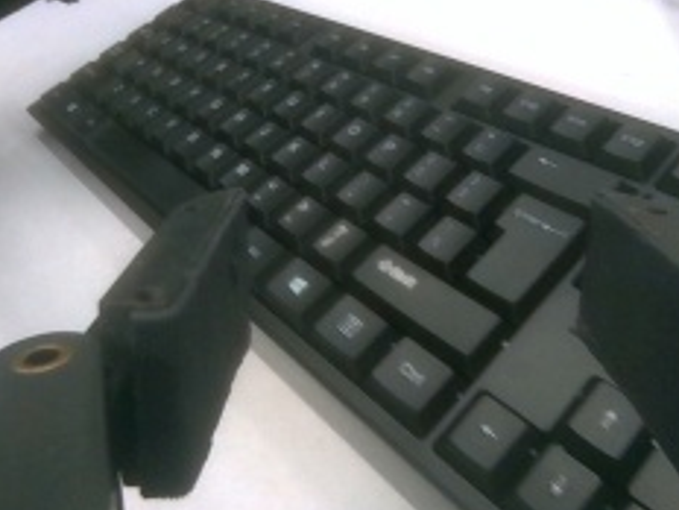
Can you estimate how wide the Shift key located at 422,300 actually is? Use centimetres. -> Around 1.5 cm across.
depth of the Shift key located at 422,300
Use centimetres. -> I'd estimate 17.4 cm.
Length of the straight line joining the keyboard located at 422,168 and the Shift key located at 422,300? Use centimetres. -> Around 5.0 cm.
